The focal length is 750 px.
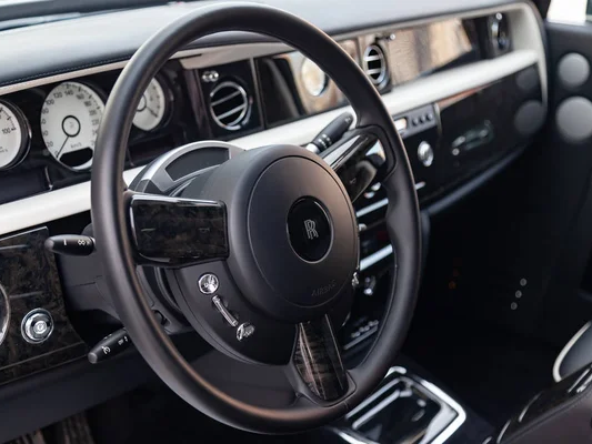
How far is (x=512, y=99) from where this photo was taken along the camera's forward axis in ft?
5.94

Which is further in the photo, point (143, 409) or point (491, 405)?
point (491, 405)

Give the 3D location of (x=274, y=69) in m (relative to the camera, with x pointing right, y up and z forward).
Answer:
(-0.04, 0.26, 1.27)

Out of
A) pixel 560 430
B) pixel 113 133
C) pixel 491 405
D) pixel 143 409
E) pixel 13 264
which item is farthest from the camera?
pixel 491 405

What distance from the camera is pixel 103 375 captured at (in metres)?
1.11

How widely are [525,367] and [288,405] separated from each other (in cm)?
127

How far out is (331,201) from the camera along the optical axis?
874 millimetres

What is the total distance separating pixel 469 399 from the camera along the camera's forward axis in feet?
6.07

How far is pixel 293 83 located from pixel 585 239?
101 centimetres

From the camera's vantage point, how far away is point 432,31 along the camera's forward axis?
1629 millimetres

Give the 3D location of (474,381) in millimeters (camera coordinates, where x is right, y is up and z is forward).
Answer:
(454, -405, 1908)

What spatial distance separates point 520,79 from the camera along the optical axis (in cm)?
182

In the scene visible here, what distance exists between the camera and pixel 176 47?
2.53 feet

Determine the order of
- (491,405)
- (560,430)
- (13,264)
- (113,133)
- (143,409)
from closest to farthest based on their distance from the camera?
1. (113,133)
2. (13,264)
3. (560,430)
4. (143,409)
5. (491,405)

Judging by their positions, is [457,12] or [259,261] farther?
[457,12]

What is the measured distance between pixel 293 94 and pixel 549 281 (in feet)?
3.48

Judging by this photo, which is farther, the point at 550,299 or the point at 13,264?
the point at 550,299

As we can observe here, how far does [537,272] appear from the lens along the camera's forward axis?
2050 millimetres

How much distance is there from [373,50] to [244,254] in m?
0.82

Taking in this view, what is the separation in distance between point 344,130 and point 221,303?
34 cm

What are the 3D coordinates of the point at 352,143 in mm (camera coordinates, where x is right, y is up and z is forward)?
(75, 104, 997)

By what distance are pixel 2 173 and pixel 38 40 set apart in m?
0.19

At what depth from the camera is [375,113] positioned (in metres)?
1.02
